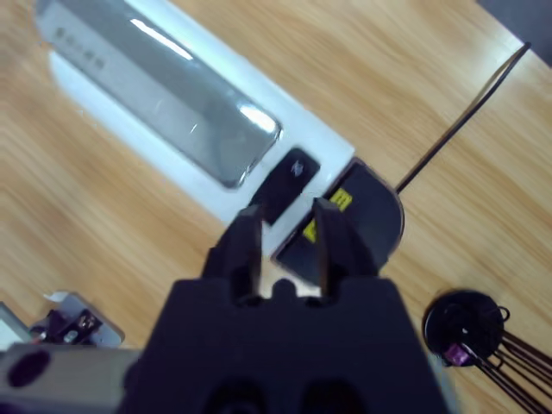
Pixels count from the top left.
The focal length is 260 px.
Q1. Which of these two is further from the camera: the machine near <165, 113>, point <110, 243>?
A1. point <110, 243>

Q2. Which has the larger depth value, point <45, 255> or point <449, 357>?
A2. point <45, 255>

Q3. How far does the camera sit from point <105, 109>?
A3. 16.7 cm

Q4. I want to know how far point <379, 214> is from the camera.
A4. 19.5 cm

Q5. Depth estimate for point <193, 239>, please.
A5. 37.6 cm

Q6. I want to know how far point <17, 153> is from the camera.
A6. 38.3 cm

